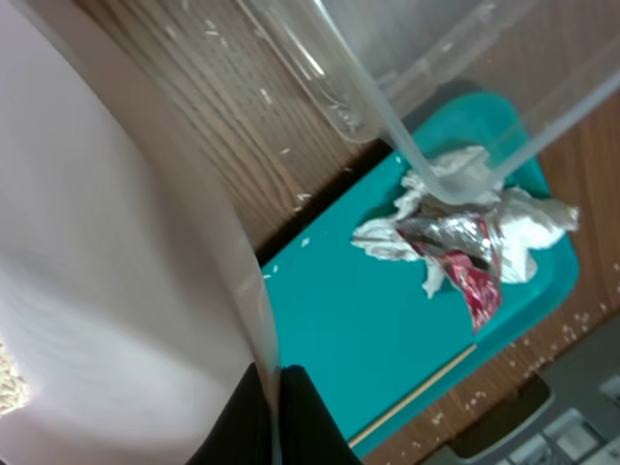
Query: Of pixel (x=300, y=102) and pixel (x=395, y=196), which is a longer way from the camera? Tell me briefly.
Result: It's pixel (x=395, y=196).
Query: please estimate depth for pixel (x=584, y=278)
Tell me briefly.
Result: Depth: 19.4 in.
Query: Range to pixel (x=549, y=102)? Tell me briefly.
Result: I'd say 8.2 in.
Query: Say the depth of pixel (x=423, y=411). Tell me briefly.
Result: The depth is 20.4 in.
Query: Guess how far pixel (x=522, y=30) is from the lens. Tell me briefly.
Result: 11.3 in, roughly.
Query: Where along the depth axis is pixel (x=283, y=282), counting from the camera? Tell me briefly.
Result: 12.6 in.
